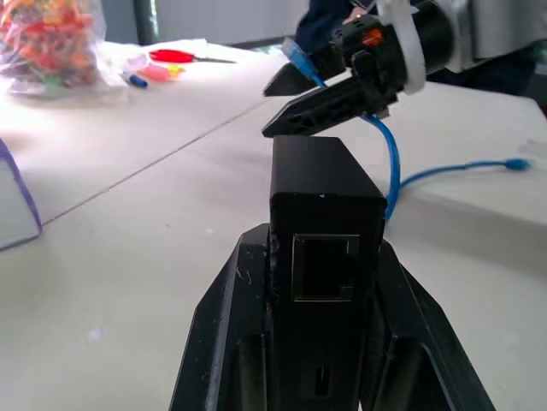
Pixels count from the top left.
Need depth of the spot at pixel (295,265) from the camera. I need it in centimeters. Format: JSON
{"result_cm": 6}
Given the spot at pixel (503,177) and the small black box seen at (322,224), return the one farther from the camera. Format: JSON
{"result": "spot at pixel (503,177)"}
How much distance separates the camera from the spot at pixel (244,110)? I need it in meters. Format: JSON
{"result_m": 0.44}
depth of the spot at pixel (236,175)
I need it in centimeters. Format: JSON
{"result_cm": 29}
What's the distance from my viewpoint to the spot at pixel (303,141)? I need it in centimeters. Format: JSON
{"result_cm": 9}
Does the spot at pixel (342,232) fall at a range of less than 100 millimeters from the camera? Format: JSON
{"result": true}
